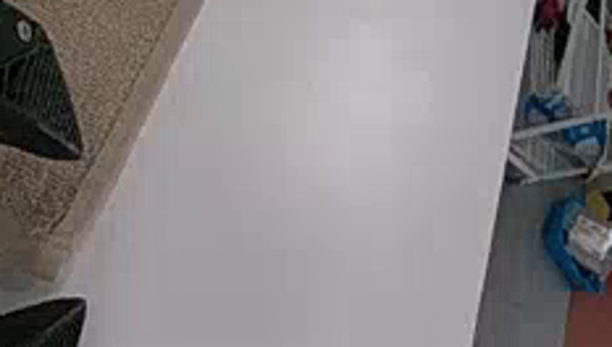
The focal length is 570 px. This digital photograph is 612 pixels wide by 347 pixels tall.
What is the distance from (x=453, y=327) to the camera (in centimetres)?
32.6

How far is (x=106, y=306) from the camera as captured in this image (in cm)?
20.5

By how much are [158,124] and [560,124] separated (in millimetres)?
1509

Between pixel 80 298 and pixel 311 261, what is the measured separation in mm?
112

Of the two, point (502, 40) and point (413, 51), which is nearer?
point (413, 51)

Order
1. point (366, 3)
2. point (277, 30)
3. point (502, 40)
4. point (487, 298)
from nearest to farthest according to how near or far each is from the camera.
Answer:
point (277, 30) < point (366, 3) < point (502, 40) < point (487, 298)

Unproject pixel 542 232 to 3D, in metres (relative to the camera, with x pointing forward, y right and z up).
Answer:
(1.975, 0.810, -0.206)

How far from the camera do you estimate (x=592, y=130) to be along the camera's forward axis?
1532 mm

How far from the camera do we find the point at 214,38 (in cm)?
25.9

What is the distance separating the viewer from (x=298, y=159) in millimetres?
276

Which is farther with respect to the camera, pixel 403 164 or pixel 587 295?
pixel 587 295

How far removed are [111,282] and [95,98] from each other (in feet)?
0.23

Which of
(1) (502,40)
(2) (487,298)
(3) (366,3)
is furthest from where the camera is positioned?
(2) (487,298)

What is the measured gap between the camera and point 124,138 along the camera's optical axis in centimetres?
22.2

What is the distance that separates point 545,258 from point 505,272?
0.814 ft

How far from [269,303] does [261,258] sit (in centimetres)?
2.0

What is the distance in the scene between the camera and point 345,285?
0.28 m

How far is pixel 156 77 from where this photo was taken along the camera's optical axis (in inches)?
9.23

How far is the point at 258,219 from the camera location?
0.26 m

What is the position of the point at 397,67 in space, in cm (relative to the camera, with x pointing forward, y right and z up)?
(33.5, 5.2, 6.0)

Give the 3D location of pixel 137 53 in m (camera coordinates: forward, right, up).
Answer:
(0.231, -0.068, 0.048)

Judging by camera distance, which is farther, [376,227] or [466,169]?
[466,169]

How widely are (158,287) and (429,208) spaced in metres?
0.17
